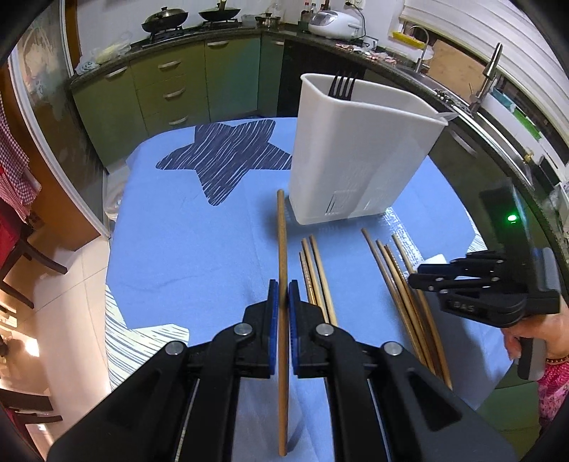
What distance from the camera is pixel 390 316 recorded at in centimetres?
20.8

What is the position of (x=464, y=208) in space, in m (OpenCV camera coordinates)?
(0.362, -0.051, 0.322)

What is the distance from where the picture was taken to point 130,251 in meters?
0.22

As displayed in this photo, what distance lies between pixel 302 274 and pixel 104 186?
156.4 cm

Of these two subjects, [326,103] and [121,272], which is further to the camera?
[121,272]

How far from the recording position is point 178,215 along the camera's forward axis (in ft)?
0.82

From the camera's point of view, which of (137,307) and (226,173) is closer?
(137,307)

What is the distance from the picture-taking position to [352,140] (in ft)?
0.50

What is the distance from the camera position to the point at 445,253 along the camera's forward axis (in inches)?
10.20

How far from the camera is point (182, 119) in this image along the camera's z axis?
1297mm

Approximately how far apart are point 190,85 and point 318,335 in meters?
1.57

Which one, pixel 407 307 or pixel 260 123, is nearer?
pixel 407 307

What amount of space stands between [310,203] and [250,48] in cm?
152.2

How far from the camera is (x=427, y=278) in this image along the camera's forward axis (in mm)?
193

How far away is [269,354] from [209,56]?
61.48 inches

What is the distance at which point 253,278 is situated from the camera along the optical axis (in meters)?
0.22

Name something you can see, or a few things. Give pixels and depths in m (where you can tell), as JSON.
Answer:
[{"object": "chopstick", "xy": [282, 249]}, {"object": "white holder", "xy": [356, 153], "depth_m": 0.167}]

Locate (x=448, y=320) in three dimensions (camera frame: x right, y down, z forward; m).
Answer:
(0.215, 0.113, 0.205)
